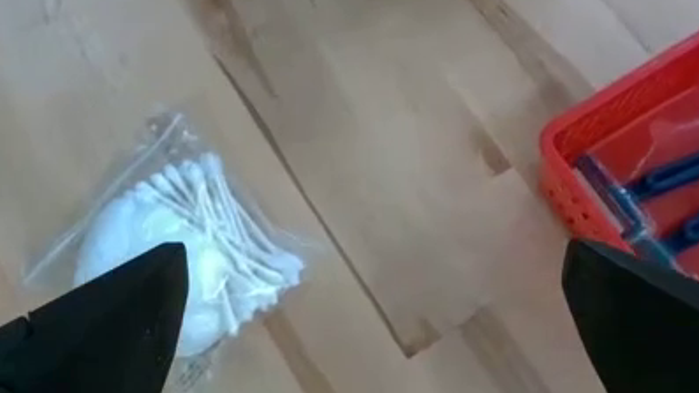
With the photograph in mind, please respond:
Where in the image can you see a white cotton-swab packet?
[166,238]

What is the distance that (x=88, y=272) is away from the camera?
0.229 meters

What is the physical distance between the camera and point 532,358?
24.4cm

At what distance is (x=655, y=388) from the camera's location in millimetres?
90

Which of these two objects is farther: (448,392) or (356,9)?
(356,9)

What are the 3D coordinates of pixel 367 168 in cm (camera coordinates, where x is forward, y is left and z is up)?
(26.2, -0.8, 1.3)

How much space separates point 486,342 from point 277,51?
0.163m

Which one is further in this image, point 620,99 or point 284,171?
point 284,171

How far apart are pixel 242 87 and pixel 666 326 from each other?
0.723ft

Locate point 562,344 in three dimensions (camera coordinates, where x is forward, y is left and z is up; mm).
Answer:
(245, -89, -62)

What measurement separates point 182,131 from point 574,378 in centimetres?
20.3

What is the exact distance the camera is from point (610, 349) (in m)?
0.102

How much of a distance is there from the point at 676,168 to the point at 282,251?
0.174 meters

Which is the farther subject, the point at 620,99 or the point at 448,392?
the point at 448,392

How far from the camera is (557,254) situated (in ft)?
0.831

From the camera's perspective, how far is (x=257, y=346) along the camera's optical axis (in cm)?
24.6

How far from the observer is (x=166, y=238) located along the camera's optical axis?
9.06 inches

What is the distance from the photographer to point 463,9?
0.279 m
